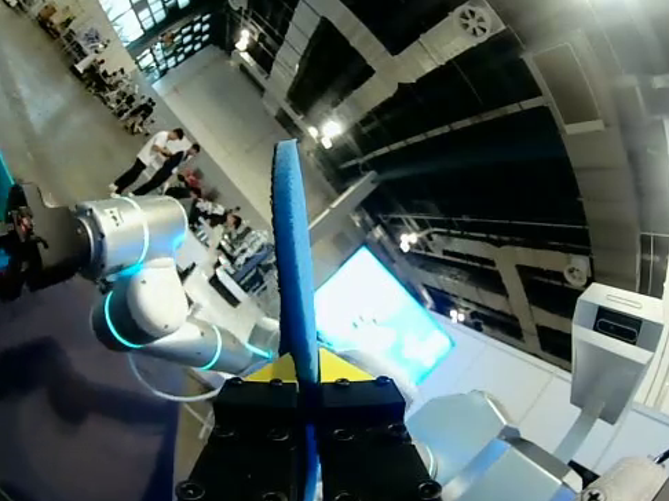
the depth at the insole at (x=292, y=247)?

The depth is 9 cm.

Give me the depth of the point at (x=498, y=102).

It's roughly 314 cm from the lens.

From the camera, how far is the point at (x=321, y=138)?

I'd say 695 cm.

